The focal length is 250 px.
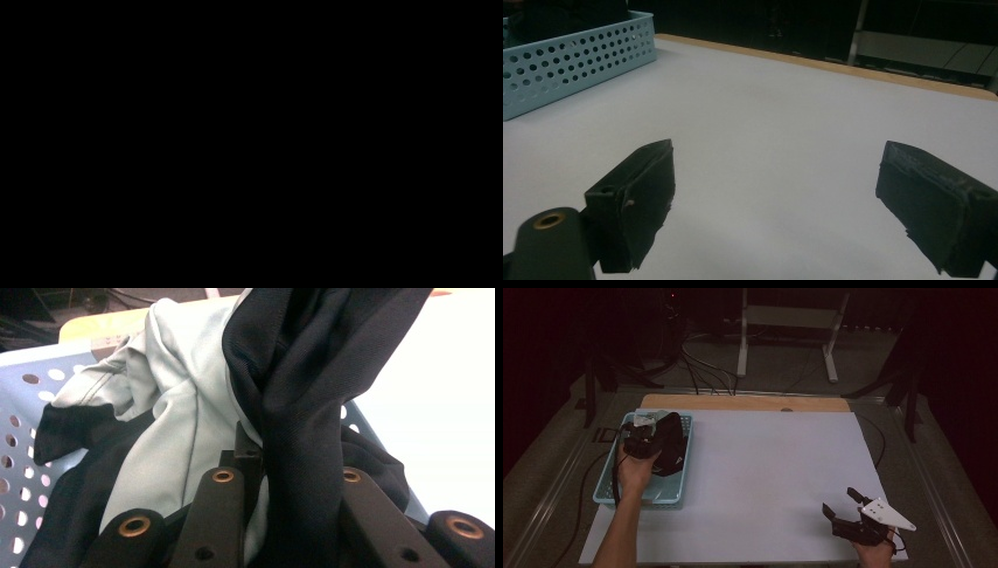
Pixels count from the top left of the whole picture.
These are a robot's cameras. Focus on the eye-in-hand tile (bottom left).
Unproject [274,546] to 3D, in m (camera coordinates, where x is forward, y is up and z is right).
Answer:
(0.080, -0.037, 0.009)

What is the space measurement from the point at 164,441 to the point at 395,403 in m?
0.232

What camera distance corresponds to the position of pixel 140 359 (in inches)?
6.26

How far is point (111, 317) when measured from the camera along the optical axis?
33.5cm

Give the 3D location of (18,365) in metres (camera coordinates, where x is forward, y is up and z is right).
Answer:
(0.152, 0.038, -0.139)

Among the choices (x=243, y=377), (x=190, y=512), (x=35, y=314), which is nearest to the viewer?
(x=190, y=512)

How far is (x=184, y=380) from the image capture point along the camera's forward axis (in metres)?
0.131

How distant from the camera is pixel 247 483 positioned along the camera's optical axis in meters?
0.083

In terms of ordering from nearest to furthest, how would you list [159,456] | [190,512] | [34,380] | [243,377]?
[190,512]
[243,377]
[159,456]
[34,380]

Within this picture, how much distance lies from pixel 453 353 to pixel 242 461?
1.094 ft

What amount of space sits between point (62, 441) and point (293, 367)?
17.2 centimetres

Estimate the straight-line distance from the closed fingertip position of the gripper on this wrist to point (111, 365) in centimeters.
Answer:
12.0

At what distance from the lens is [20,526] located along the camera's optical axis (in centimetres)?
14.3

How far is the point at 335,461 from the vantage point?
70mm

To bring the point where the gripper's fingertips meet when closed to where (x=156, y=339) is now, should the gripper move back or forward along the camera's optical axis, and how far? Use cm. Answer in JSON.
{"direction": "forward", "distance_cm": 2.2}

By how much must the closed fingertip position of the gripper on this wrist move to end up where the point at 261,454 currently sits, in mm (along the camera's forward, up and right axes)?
(-28, -1, -5)

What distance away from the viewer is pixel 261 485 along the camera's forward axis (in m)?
0.084

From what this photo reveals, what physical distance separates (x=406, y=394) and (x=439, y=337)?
0.386 ft

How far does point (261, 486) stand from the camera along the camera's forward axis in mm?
84

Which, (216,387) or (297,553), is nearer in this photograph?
(297,553)

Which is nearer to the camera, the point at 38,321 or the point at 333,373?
the point at 333,373

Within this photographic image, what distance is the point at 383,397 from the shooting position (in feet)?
0.835

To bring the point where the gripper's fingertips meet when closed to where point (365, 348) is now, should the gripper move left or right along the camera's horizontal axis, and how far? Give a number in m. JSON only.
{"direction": "right", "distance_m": 0.023}

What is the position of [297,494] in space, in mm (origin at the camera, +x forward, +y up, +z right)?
(69, -18, 14)

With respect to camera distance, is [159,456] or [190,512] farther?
[159,456]

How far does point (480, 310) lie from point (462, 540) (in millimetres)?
430

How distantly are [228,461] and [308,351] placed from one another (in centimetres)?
4.4
